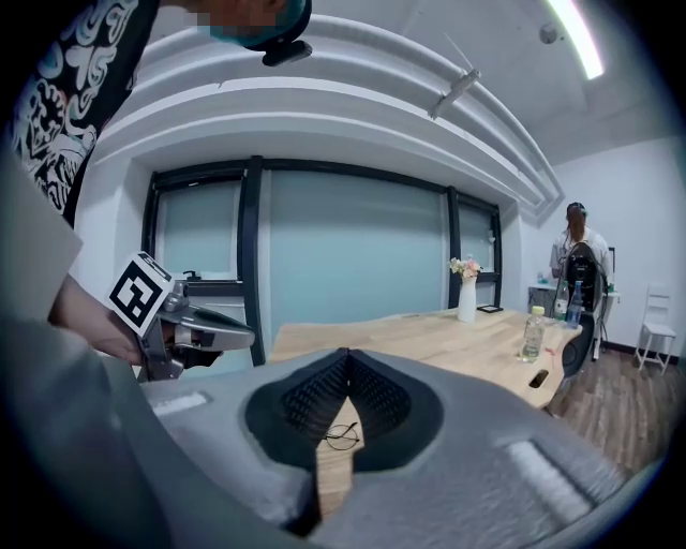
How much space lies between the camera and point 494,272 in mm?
1669

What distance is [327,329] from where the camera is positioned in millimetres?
737

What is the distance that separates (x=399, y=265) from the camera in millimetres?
1335

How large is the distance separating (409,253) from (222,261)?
1508 millimetres

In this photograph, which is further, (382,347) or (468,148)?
(468,148)

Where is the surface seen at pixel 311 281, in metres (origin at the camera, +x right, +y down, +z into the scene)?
(-0.240, 0.055, 1.175)

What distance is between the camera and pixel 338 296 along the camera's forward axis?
4.014 ft

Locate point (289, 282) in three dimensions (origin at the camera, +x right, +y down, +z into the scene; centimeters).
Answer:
(-39.2, 6.2, 114.1)

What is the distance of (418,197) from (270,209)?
1291 millimetres

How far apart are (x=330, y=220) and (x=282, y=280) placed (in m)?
0.570

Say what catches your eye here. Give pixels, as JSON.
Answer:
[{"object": "person", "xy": [579, 252]}, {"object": "clear water bottle", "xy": [533, 334]}]

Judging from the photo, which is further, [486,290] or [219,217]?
[486,290]

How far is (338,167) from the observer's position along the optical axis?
44.34 inches

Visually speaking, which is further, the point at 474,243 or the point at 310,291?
the point at 474,243

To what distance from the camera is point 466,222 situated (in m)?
1.565

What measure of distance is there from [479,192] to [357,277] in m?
1.687

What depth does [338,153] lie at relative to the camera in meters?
1.006

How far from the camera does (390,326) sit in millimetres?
766
